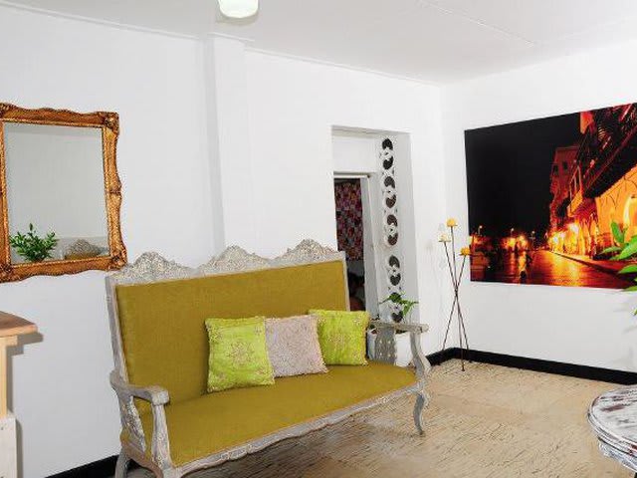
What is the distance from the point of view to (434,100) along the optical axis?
5.69 meters

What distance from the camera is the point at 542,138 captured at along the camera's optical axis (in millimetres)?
4973

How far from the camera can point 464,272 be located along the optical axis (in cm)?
565

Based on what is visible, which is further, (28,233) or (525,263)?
(525,263)

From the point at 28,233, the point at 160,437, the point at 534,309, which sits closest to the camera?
the point at 160,437

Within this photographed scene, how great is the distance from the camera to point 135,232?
145 inches

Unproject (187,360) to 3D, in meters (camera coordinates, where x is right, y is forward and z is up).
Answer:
(-0.74, 3.35, -0.69)

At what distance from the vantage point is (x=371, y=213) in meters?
5.73

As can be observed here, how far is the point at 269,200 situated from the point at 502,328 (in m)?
2.55

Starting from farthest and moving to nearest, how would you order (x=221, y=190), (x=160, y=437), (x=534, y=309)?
(x=534, y=309) → (x=221, y=190) → (x=160, y=437)

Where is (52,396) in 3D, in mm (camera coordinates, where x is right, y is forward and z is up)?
(-1493, 3343, -885)

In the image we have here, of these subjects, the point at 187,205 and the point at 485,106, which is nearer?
the point at 187,205

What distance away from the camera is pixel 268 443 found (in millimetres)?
2942

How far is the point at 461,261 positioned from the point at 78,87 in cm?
371

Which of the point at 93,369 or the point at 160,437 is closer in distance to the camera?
the point at 160,437

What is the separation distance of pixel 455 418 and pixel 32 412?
8.73 feet

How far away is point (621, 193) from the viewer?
449 cm

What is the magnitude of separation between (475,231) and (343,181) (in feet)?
4.68

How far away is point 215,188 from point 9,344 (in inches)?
73.4

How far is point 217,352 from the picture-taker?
332 cm

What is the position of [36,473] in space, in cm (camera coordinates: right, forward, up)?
(-155, 328, -129)

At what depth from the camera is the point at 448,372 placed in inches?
207

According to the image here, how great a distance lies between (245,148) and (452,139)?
8.00ft
